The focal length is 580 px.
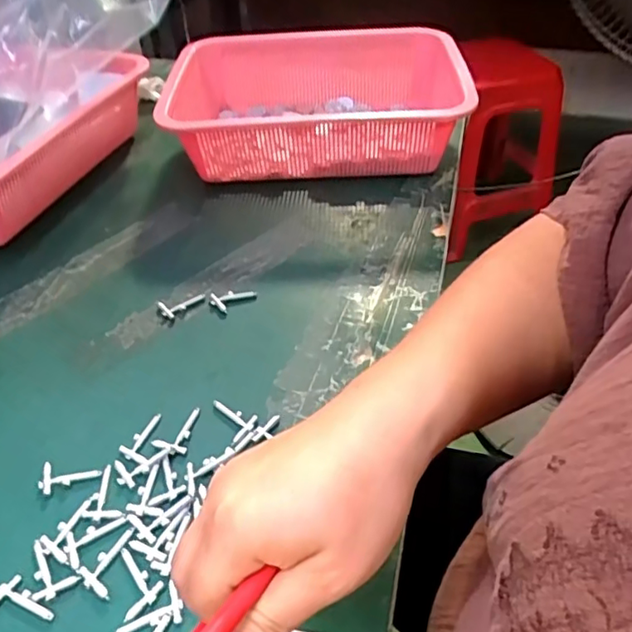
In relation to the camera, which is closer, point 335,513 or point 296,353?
point 335,513

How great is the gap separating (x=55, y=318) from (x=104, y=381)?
90 millimetres

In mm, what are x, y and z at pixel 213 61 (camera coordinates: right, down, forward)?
(-113, -281, 643)

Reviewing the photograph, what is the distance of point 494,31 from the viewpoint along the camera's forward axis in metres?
1.453

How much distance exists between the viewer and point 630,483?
176 mm

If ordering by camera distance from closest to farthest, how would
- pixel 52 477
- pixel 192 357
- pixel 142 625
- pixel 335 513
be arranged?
pixel 335 513 → pixel 142 625 → pixel 52 477 → pixel 192 357

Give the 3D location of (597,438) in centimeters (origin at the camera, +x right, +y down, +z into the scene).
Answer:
(9.5, 4.1, 19.6)

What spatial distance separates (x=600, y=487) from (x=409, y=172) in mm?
446

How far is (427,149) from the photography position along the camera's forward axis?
551 mm

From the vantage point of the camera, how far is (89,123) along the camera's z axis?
556mm

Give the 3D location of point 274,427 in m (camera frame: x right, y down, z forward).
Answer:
(-0.027, 0.073, 0.379)

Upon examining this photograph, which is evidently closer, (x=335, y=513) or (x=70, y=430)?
(x=335, y=513)

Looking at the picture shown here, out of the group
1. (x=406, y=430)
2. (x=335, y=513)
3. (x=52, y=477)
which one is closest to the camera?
(x=335, y=513)

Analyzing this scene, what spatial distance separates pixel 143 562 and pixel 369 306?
0.240 meters

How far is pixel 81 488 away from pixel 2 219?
0.273 meters

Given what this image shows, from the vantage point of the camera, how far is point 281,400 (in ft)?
1.309

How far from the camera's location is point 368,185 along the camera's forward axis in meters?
0.577

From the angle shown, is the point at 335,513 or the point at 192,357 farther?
the point at 192,357

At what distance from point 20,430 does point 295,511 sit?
0.870 feet

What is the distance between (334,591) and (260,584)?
27 millimetres

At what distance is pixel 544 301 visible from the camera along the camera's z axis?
29.4 cm

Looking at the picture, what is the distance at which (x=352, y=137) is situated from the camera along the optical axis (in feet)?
1.733

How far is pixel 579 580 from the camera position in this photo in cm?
17.7
